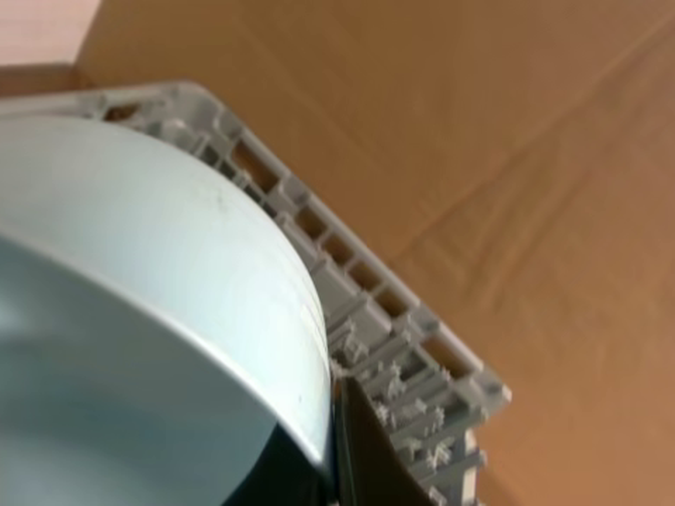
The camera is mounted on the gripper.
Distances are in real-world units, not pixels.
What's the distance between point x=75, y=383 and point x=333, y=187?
~14.5 in
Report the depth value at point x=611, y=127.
Depth: 14.7 in.
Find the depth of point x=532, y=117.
Approximately 15.3 in.
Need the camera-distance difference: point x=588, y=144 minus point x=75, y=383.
10.4 in more distance.
